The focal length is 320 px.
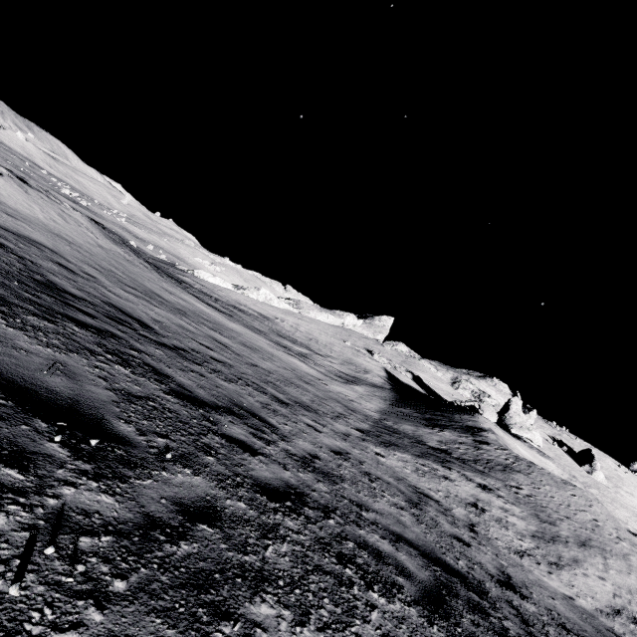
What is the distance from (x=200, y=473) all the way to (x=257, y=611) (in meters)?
1.43

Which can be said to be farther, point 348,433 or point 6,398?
point 348,433

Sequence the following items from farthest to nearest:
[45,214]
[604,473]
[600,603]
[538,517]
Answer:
[604,473], [45,214], [538,517], [600,603]

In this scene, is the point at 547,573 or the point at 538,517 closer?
the point at 547,573

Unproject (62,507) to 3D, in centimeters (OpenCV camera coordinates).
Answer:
(-152, 111, 188)

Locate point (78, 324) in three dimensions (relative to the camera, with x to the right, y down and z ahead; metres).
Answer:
(-3.76, 0.10, 4.99)

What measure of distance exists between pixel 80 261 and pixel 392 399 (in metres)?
19.4

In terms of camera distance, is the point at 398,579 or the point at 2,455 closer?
the point at 2,455

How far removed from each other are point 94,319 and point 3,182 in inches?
491

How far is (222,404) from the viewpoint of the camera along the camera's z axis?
5.84 metres

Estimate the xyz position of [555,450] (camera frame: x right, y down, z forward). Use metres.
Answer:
(30.56, 16.98, 41.00)

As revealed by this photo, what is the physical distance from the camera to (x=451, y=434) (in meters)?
16.7

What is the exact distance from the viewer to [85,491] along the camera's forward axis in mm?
2096

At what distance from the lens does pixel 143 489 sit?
8.08 ft

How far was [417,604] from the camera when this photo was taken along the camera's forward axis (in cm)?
344

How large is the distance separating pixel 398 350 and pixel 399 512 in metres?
45.2

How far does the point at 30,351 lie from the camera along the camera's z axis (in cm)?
335

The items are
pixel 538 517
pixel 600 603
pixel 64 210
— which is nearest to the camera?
pixel 600 603

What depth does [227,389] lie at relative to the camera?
23.3 feet

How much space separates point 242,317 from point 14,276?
1855cm

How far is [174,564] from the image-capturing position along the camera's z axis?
1.99 metres

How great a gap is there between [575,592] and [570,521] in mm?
5345

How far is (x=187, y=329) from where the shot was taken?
413 inches
